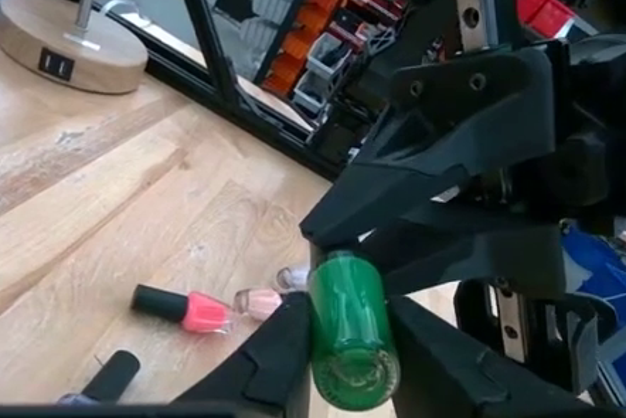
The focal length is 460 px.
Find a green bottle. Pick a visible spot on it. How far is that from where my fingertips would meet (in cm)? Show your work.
Where the fingertips would meet: pixel (343, 312), depth: about 10.9 cm
Green bottle: pixel (356, 357), depth: about 8.6 cm
Ahead = object depth - fingertip depth = 8.6 - 10.9 = -2.3 cm
Right of the fingertips: about 0.0 cm
Down from the fingertips: about 0.5 cm
Total distance = sqrt(ahead^2 + right^2 + down^2) = sqrt((-2.3)^2 + 0.0^2 + 0.5^2) = 2.4 cm
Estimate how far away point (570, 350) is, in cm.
16.9
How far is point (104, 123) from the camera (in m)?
0.42
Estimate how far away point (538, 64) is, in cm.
12.4
